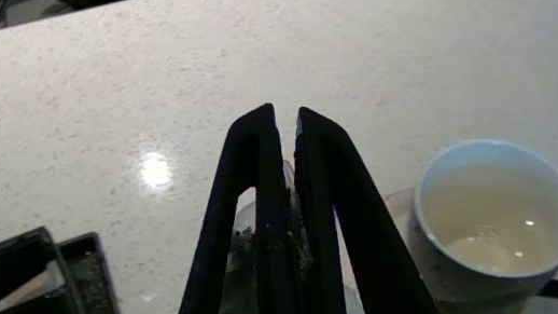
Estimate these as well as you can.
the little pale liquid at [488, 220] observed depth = 42 centimeters.
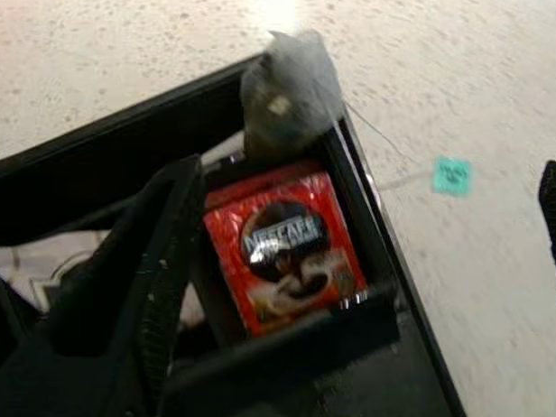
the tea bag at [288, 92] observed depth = 24 centimeters.
